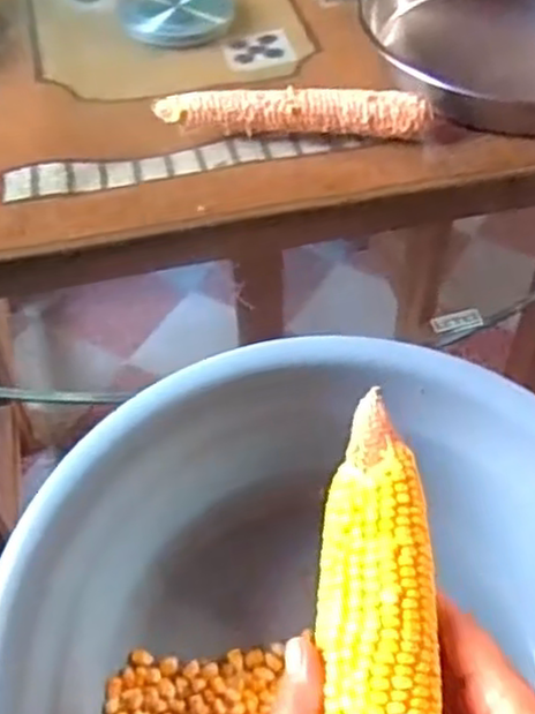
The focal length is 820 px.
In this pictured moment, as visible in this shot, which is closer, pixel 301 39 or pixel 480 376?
pixel 480 376

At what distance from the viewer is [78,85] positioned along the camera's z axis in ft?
2.373

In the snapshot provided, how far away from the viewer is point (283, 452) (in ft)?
1.594

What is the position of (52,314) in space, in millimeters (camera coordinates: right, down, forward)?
(-356, -70, 1369)

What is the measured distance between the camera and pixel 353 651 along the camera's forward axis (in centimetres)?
32.1

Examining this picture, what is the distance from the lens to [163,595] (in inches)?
19.19

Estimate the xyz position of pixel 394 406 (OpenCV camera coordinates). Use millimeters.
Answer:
(75, 29, 475)

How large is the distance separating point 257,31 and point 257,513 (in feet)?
1.710

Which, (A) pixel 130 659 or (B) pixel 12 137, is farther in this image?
(B) pixel 12 137

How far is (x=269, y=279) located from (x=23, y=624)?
1.178ft

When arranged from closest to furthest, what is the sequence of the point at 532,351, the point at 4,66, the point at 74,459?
the point at 74,459
the point at 4,66
the point at 532,351

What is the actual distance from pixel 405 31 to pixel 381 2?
0.035 metres

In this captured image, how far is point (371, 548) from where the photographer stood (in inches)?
13.48

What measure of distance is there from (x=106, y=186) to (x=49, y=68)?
0.178 m

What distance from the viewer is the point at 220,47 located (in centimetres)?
77.0

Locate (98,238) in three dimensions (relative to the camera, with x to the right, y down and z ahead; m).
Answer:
(-0.121, -0.085, 0.594)

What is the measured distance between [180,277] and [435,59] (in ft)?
2.345

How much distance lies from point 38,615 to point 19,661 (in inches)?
0.89

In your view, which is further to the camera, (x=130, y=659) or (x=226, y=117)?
(x=226, y=117)

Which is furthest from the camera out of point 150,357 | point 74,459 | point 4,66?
point 150,357

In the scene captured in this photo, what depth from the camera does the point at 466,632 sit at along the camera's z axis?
0.342m

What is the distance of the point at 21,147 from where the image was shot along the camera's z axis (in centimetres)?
67.2

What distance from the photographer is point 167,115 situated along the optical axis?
2.109ft
